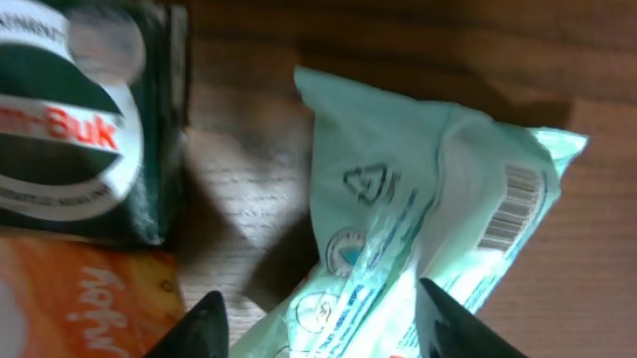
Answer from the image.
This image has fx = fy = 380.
Find the distance between the point at (361,131) and the camera. (Unit: meters) -> 0.104 metres
What's the distance from my viewpoint to the point at (9,349)? (Unit: meters) -> 0.075 metres
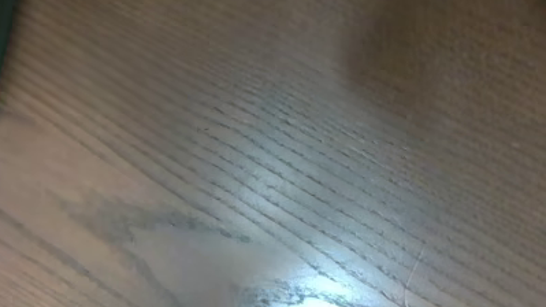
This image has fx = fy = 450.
Find the distance between the point at (427,8) and the camera. (Unit: meters) -> 0.187 metres
What's the distance from my viewpoint to the point at (278,207)? (Unit: meters) -> 0.225 metres
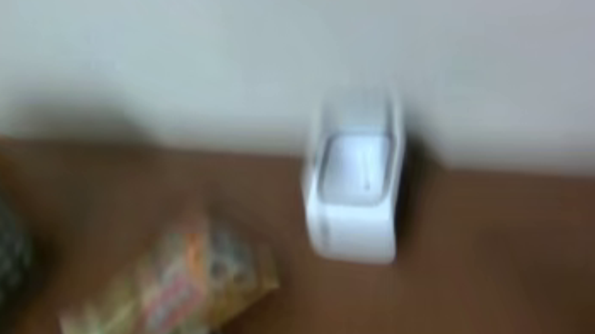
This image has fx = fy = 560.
Find the distance between the point at (145,157) and the camera. (Unit: meters) -> 0.767 metres
What's the distance from my viewpoint to the point at (67,45)? (Unit: meters) -> 0.733 metres
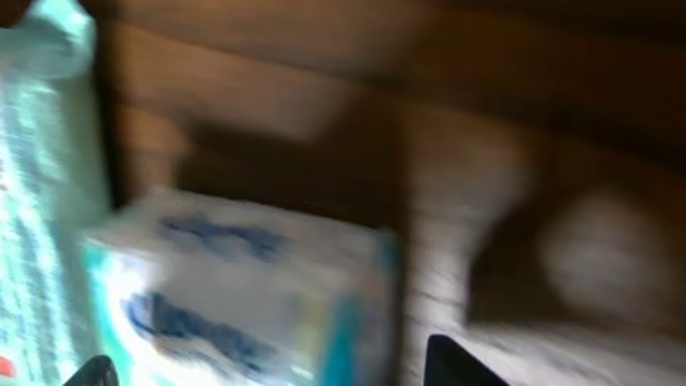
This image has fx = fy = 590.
Find the distance between the point at (129,42) and the camera. (Unit: meters) -> 0.117 metres
What's the distance from my viewpoint to the point at (114,115)? (Unit: meters) -> 0.125 metres
